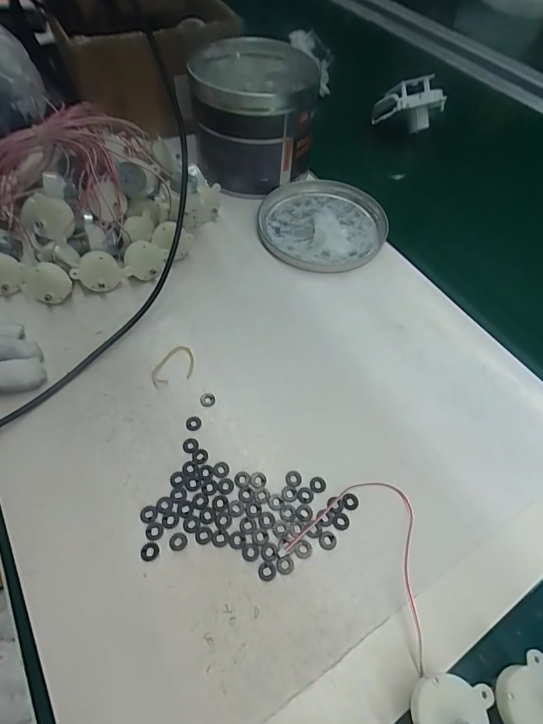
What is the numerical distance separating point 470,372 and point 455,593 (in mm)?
162

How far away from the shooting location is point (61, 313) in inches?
12.91

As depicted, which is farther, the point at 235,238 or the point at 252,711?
the point at 235,238

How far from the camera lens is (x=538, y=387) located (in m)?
0.314

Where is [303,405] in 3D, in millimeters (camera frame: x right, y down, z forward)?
(24, 33, 292)

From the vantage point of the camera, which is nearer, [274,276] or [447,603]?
[447,603]

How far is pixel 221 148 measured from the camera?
0.384 metres

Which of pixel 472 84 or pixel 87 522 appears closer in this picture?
pixel 87 522

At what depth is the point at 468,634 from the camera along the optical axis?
0.220 metres

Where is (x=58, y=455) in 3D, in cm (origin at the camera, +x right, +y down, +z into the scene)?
(-14.3, 6.3, 26.3)

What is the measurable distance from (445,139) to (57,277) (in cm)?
54.4

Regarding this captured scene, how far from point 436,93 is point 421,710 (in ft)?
2.012

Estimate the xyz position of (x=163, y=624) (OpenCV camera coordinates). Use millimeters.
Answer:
(-59, 143, 212)

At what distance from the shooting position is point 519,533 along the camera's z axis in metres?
0.249

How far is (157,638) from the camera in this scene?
0.684 ft

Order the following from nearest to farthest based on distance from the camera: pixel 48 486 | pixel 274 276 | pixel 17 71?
pixel 48 486
pixel 274 276
pixel 17 71

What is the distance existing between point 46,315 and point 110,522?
18.4 cm

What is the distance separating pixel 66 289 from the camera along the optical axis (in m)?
0.315

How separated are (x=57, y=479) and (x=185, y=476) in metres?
0.083

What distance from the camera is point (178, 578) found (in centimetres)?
22.5

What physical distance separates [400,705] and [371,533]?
8.2 cm

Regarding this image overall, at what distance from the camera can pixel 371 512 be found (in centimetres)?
25.2

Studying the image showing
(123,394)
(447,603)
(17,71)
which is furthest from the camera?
(17,71)
